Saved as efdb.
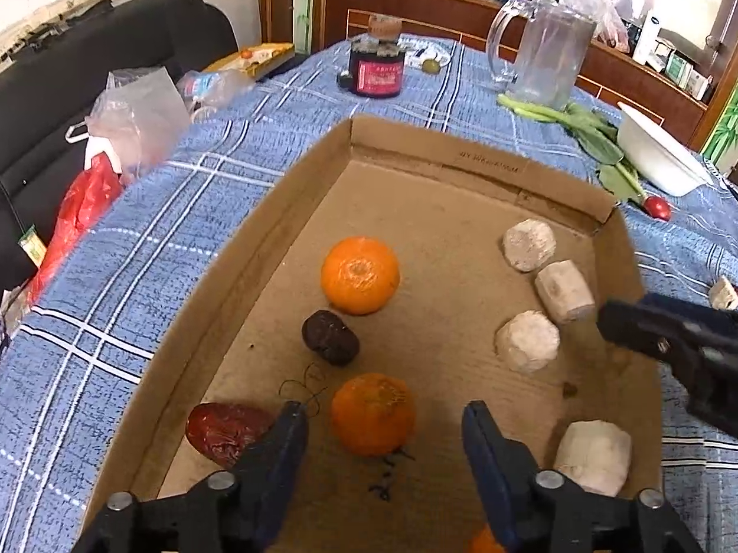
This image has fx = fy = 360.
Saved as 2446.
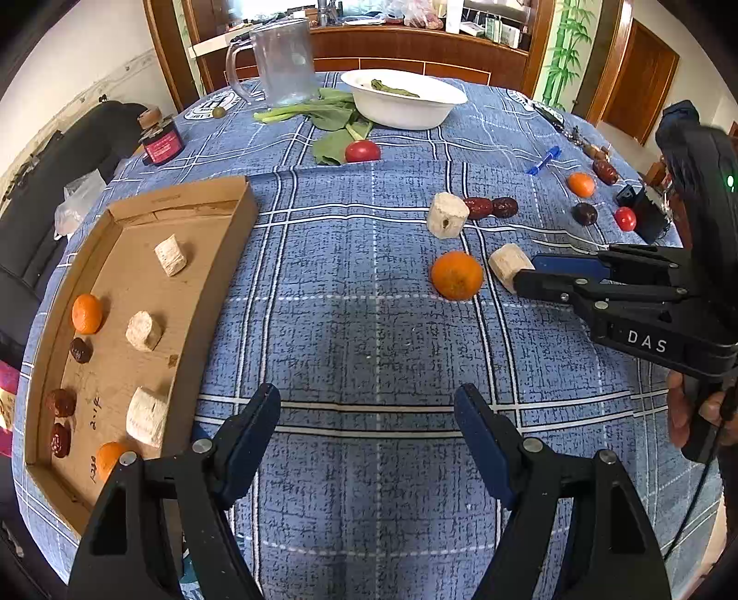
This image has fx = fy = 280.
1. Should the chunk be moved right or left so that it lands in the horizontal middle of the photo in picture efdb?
Left.
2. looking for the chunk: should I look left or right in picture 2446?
Left.
